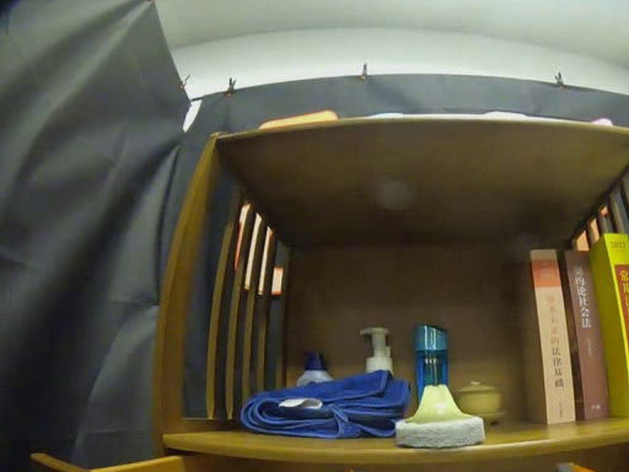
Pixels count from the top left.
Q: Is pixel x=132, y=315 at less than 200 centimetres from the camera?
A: Yes.
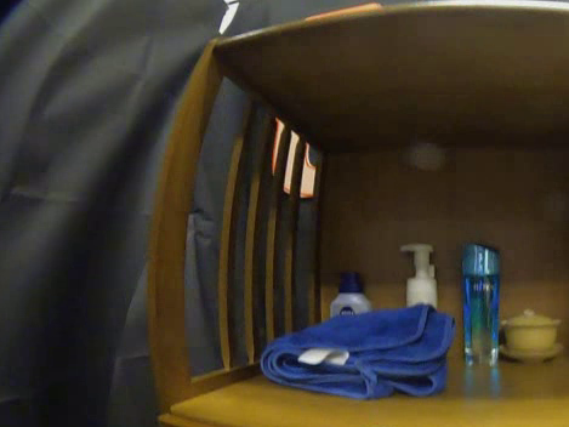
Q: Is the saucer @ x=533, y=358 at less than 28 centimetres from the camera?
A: No.
